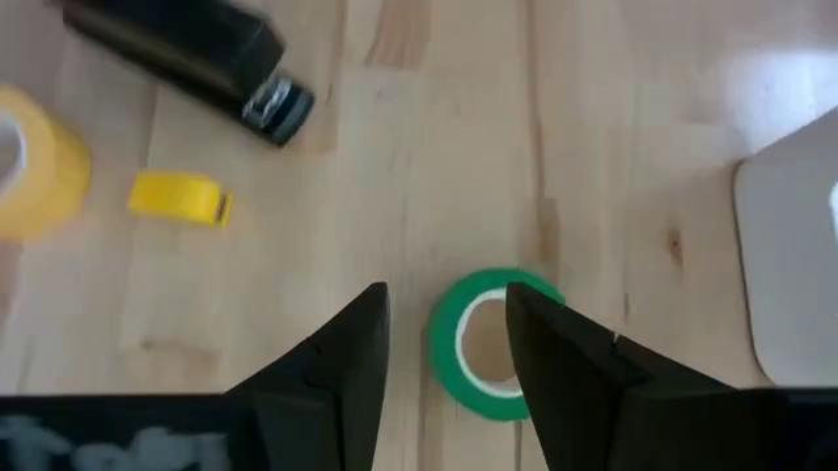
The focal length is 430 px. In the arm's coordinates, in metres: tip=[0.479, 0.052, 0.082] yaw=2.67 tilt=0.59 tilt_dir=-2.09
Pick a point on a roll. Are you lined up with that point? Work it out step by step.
Roll: at (491, 343)
Going straight down, the gripper lands at: (435, 318)
Gap right in the picture ≈ 0.024 m
Gap up in the picture ≈ -0.010 m
Picture right, in the arm's axes = (cos(yaw), sin(yaw)) = (cos(2.67), sin(2.67)) = (-0.891, 0.454)
Picture up, in the arm's axes = (-sin(yaw), cos(yaw)) = (-0.454, -0.891)
Move = gap right × picture right + gap up × picture up = 0.024 × (-0.891, 0.454) + (-0.010) × (-0.454, -0.891) = (-0.017, 0.020) m
Target = tip + move = (0.479, 0.052) + (-0.017, 0.020) = (0.462, 0.072) m
Length of the move = √((-0.017)² + 0.020²) = 0.026 m
Lined up (within 0.02 m)? 0.026 ≥ 0.02, so no
